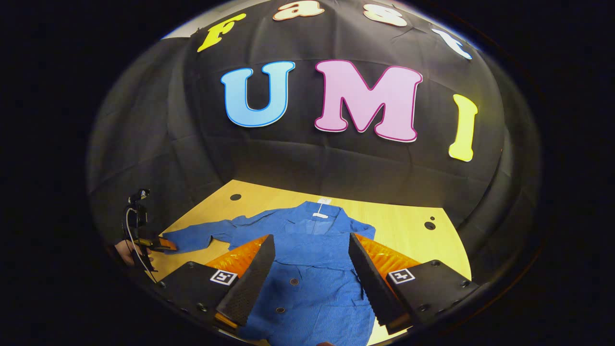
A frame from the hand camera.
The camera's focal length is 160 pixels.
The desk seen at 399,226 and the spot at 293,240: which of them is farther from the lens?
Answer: the desk seen at 399,226
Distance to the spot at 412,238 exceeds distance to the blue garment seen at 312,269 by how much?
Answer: 8.9 centimetres
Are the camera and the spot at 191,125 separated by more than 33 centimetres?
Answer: yep
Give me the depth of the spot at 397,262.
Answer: 8.2 centimetres
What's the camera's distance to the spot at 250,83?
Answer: 47.6 centimetres
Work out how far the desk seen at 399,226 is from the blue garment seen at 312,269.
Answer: 37.5 centimetres
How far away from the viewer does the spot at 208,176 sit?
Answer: 79.2 centimetres
